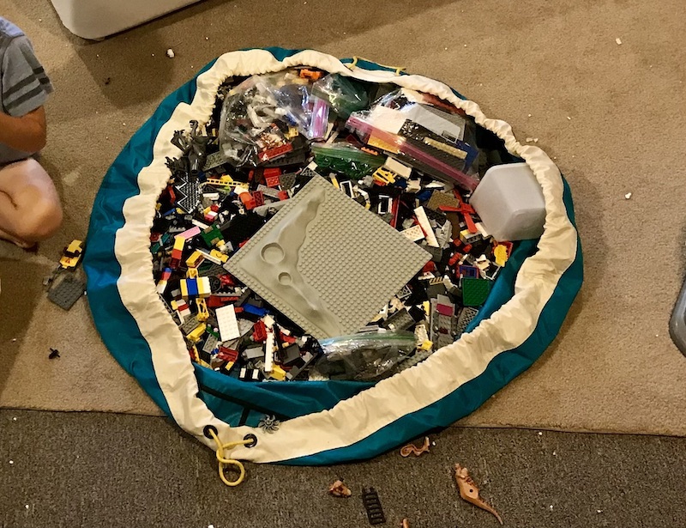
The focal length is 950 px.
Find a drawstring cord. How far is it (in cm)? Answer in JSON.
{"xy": [225, 459], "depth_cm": 156.5}
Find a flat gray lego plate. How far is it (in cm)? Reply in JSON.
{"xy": [327, 262], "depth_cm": 170.4}
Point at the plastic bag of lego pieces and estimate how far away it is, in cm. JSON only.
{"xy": [412, 149], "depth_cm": 174.6}
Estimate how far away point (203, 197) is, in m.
1.752
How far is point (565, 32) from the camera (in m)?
1.964
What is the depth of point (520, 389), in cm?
164.7
